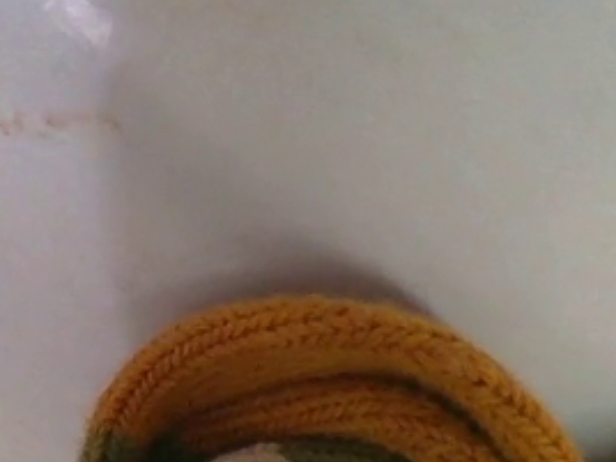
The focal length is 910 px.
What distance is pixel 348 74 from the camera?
0.069 meters

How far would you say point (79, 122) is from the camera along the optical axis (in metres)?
0.073

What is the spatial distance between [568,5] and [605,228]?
19 millimetres

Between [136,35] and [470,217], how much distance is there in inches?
1.19

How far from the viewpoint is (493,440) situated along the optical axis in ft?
0.266

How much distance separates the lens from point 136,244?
79mm

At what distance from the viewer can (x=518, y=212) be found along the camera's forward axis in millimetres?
75

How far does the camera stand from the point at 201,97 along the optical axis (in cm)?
7.1

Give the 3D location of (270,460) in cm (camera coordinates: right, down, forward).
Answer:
(-0.4, 2.1, 8.1)

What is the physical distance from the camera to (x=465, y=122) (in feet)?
0.232

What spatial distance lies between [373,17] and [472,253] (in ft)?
0.073

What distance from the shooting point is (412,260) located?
0.078m

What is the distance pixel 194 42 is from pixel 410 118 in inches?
0.69

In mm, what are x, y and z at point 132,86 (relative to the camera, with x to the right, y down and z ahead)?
(-14, -11, 71)

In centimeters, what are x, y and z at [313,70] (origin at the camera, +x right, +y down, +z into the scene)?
(0.0, -1.2, 6.9)

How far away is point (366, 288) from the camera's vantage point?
0.263ft
